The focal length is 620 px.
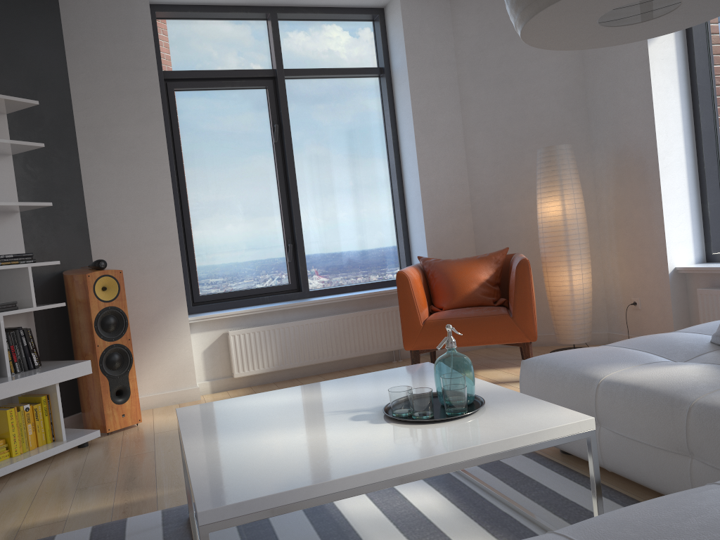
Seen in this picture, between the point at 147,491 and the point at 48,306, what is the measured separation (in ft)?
4.63

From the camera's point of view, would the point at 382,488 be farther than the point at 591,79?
No

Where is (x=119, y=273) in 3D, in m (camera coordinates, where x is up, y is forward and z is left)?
(-0.02, 3.93, 1.51)

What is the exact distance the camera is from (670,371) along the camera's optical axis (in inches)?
86.4

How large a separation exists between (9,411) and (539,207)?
3.64 m

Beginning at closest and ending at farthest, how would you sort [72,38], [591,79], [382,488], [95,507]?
[382,488] → [95,507] → [72,38] → [591,79]

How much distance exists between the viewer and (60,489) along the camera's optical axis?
2.98m

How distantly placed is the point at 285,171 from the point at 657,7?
380cm

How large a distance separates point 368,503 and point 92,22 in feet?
12.3

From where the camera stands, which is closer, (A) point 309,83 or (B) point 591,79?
(B) point 591,79

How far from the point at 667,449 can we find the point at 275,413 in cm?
130

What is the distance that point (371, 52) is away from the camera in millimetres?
5480

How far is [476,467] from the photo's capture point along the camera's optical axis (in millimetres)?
2621

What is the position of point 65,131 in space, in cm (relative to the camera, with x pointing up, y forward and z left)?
(94, 421, 199)

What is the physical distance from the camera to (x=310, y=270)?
5307mm

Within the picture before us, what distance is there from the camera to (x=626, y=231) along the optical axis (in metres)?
4.57

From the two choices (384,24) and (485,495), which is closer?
(485,495)

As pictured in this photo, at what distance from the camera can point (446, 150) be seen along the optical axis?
17.1ft

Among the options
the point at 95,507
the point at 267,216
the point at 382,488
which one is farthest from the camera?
the point at 267,216

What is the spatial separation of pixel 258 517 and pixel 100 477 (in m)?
2.00

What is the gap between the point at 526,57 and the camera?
4979mm

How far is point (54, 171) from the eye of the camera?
411 cm

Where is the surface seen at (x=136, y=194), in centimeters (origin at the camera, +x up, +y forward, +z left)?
(54, 442, 159)
